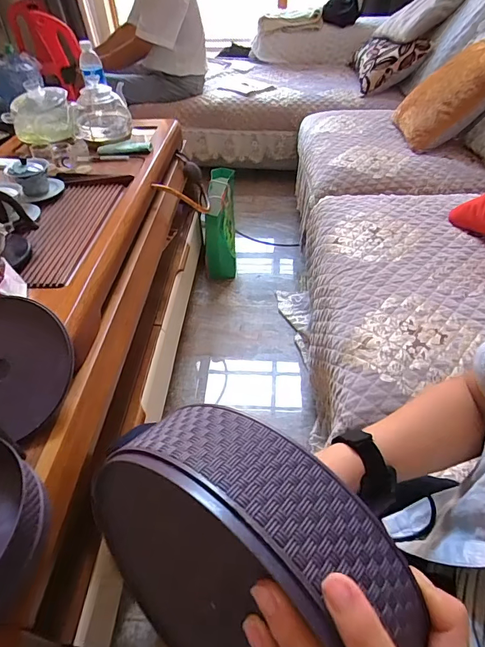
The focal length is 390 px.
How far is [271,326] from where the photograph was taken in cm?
136.2

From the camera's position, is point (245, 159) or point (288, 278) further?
point (245, 159)

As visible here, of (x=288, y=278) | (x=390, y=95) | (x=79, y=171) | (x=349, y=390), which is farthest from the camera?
(x=390, y=95)

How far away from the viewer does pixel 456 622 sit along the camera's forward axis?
7.36 inches

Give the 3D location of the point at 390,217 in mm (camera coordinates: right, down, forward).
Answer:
(404, -290, 1038)

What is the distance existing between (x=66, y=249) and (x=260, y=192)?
1.691 m

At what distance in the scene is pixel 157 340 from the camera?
3.217ft

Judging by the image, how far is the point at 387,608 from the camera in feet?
0.583

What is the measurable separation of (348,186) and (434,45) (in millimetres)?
1227

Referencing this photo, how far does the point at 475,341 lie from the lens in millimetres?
724

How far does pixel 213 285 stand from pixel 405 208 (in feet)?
2.471

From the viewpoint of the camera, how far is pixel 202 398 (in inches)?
46.90

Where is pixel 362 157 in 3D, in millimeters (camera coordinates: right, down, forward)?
(428, -591, 1344)

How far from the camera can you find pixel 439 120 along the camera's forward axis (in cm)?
132.8

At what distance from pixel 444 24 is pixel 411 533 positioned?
2.317 m

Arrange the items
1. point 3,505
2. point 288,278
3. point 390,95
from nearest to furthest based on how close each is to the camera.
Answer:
point 3,505 < point 288,278 < point 390,95

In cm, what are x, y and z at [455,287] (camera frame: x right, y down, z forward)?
(46.3, -8.0, 83.1)

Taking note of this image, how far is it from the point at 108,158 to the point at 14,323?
676 millimetres

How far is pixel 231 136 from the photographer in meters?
2.036

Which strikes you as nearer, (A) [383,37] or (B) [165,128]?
(B) [165,128]

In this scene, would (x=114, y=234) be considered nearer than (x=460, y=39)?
Yes

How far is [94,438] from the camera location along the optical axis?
610mm

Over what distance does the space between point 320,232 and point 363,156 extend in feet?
1.606
